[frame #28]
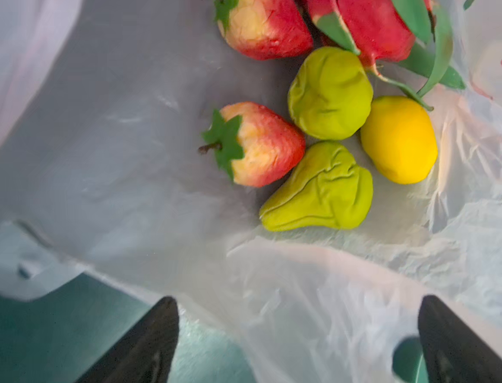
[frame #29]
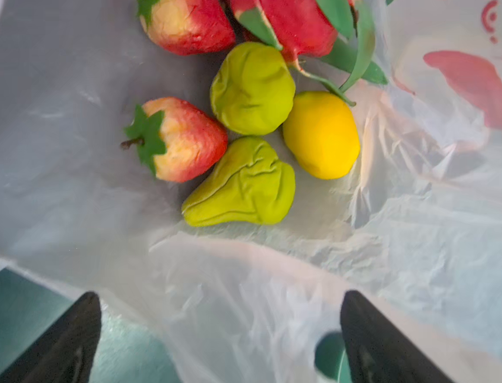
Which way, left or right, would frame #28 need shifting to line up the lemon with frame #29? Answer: Left
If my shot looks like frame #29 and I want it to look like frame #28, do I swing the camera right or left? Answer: Left
